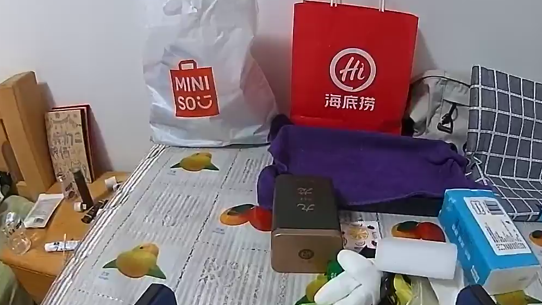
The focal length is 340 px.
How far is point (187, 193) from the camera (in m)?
0.504
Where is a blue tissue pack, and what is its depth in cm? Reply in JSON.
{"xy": [496, 256], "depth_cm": 35.9}
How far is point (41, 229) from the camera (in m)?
0.611
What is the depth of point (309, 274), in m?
0.397
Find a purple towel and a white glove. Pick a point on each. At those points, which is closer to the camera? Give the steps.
Purple towel: pixel (372, 168), depth ≈ 60.1 cm
White glove: pixel (354, 291), depth ≈ 31.6 cm
Compare the depths: 31.6 < 60.1
Closer: white glove
